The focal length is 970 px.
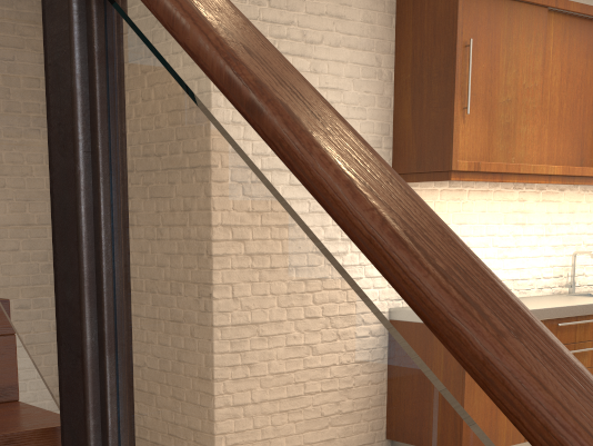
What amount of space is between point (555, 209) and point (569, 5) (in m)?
1.43

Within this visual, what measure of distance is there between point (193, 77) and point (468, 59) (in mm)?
1577

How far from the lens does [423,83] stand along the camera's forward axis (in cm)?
579

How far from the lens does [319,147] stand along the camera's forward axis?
3.30ft

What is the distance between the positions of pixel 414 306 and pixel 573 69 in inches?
232

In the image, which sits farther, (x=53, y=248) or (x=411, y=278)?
(x=53, y=248)

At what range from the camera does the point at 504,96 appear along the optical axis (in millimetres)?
5956

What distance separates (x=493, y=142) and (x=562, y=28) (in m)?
0.98

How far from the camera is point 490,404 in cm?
567

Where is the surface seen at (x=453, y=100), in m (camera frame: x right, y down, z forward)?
(0.86, -0.65, 5.62)

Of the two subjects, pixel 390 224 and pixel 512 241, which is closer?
pixel 390 224

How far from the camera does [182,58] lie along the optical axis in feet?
17.3

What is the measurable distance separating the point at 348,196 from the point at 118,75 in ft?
1.71

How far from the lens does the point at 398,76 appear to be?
5.94 metres

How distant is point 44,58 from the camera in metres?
1.44

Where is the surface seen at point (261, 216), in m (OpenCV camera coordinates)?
(-0.04, -0.01, 1.13)

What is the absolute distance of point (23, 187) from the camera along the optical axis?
5.20 ft

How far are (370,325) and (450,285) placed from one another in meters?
0.14

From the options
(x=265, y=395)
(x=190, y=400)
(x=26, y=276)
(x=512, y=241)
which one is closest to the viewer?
(x=265, y=395)

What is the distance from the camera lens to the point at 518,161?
19.9ft

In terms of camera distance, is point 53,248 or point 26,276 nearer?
point 53,248

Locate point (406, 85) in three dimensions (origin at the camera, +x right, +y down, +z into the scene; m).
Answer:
(0.63, -0.77, 5.88)

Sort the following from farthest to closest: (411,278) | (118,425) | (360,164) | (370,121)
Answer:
1. (370,121)
2. (118,425)
3. (360,164)
4. (411,278)
